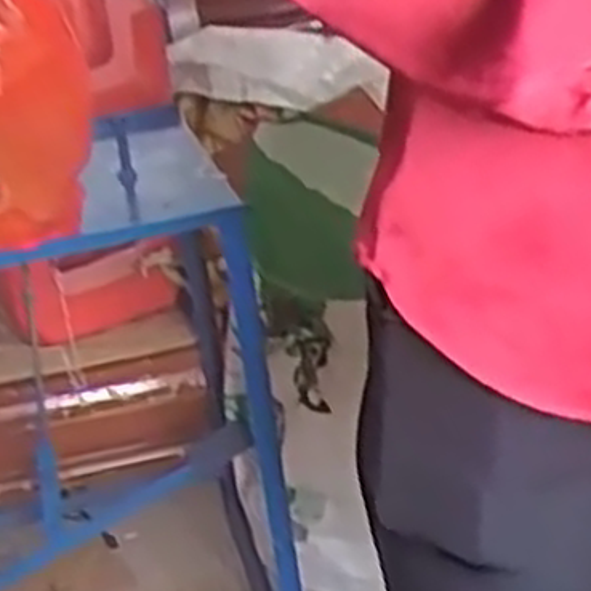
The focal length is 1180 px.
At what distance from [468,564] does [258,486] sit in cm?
99.6

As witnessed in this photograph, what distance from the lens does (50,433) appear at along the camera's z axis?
6.348 feet

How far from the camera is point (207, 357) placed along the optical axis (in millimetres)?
2002

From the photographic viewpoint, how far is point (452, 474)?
0.683 metres

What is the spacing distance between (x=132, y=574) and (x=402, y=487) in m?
1.371

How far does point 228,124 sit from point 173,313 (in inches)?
17.28

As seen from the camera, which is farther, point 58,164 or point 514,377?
point 58,164

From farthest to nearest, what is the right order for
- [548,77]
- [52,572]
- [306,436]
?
1. [52,572]
2. [306,436]
3. [548,77]

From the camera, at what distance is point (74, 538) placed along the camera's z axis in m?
1.946

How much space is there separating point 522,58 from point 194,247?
1.647 m

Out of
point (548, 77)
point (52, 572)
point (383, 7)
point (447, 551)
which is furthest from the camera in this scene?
point (52, 572)

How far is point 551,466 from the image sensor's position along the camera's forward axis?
0.661 metres

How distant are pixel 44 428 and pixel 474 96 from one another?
1.537 m

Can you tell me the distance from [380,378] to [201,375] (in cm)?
126.8

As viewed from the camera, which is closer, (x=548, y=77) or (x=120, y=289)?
(x=548, y=77)

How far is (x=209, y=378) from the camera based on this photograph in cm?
195.3

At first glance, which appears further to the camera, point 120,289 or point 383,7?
point 120,289

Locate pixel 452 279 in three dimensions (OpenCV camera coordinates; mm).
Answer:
(86, -8, 653)

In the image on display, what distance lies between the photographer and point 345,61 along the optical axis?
7.586 feet

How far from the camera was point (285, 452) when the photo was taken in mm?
1592

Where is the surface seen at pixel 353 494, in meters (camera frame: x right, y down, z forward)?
(0.076, 0.262, 1.542)

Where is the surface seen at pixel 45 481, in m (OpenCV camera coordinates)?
(-0.420, 0.312, 1.954)

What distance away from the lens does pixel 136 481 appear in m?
1.954
